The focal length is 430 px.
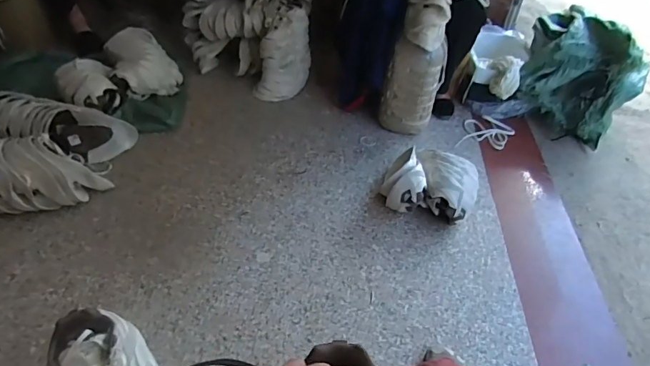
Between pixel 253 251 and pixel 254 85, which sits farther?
pixel 254 85

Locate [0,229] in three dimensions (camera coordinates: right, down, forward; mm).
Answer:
(-768, 113, 1055)

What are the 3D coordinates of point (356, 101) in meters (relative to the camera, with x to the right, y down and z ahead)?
(0.112, -0.283, 1.525)

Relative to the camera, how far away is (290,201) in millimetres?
1228

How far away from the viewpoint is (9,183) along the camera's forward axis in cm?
108.1

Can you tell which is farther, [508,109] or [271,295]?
[508,109]

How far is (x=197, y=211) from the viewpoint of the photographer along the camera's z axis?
3.828 feet

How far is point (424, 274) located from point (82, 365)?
28.93 inches

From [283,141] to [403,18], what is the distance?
53.1 cm

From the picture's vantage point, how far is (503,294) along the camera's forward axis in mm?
1031

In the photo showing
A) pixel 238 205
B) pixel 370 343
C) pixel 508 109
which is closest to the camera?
pixel 370 343

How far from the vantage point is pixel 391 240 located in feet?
3.738

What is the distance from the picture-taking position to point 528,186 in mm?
1400

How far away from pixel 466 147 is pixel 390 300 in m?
0.735

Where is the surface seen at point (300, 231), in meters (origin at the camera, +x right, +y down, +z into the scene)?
(-0.064, 0.128, 1.137)

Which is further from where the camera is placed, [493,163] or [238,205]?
[493,163]

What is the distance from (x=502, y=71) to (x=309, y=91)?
0.726 m

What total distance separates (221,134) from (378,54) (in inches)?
22.05

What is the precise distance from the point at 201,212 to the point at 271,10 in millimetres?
908

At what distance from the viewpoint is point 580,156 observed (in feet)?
5.248

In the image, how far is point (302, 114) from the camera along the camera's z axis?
155.4 centimetres

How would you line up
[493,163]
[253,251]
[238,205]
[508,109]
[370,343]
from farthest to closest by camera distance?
[508,109] > [493,163] > [238,205] > [253,251] > [370,343]

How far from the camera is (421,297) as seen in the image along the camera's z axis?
1.006m
